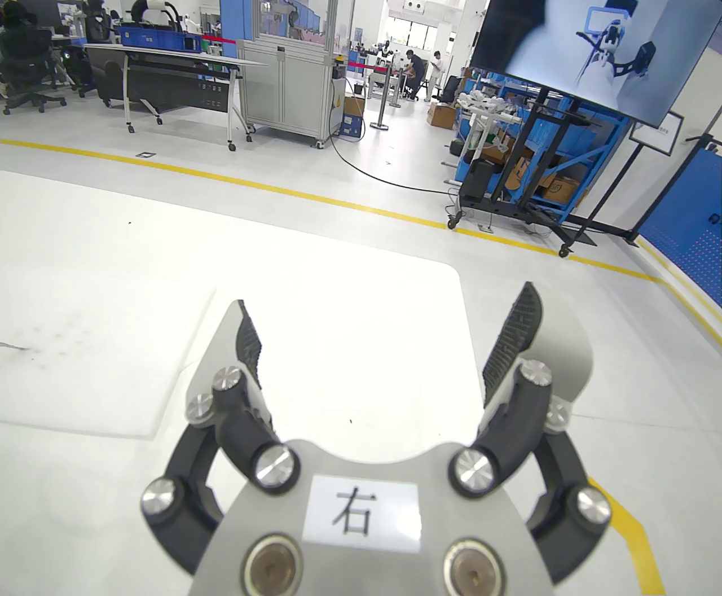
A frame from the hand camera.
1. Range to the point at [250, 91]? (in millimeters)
2792
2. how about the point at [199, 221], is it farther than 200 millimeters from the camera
Yes
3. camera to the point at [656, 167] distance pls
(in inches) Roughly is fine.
83
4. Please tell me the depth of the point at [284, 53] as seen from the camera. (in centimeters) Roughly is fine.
256
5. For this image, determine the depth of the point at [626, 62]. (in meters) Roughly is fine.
1.41
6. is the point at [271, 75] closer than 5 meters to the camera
Yes
